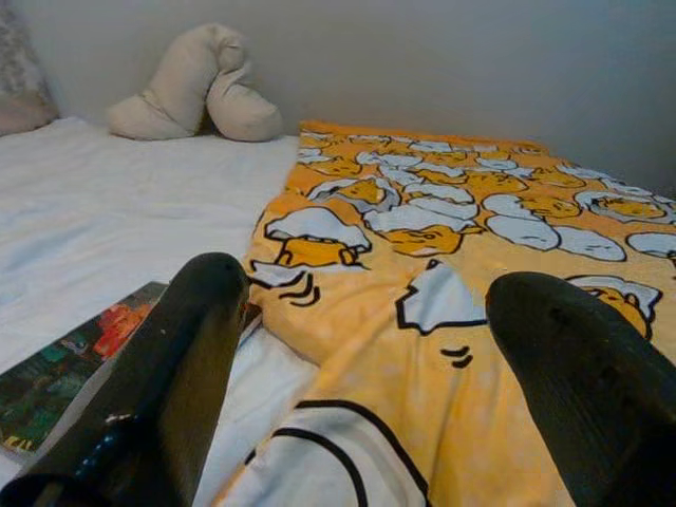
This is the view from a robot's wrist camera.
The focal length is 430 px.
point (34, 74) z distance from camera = 121.9 centimeters
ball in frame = No
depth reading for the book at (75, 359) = 35.1 centimeters
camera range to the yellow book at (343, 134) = Not in view
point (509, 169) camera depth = 101.4 centimeters
